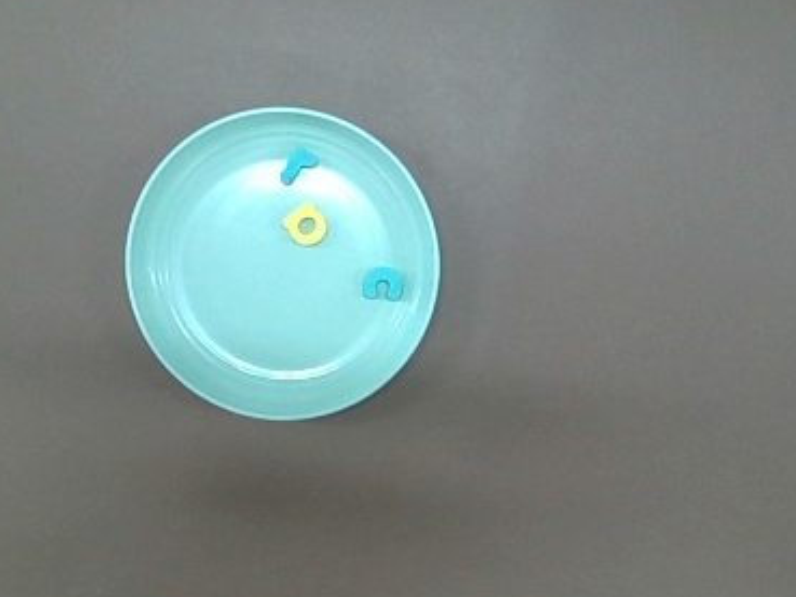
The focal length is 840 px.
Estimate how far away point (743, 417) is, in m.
0.568
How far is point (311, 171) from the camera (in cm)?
54.0
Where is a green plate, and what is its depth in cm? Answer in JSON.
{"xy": [208, 287], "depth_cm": 55.1}
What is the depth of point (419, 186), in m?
0.547
